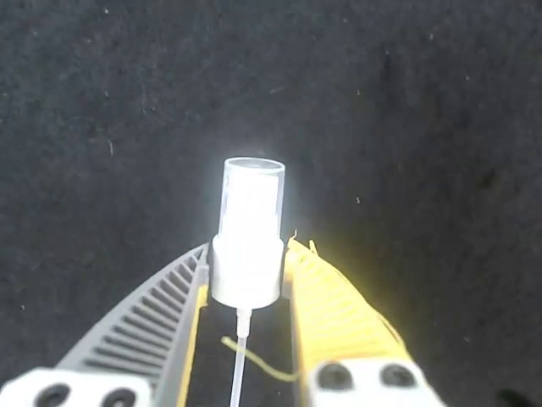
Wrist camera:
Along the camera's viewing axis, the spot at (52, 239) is 0.153 m out.
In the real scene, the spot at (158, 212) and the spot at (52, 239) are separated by 0.044 m, point to point.
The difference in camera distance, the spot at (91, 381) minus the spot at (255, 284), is -0.046 m.
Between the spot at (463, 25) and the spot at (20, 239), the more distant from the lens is the spot at (20, 239).
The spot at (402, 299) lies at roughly 0.166 m from the camera.
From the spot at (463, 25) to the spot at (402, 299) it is 0.108 m.
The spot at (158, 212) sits 0.149 m from the camera.
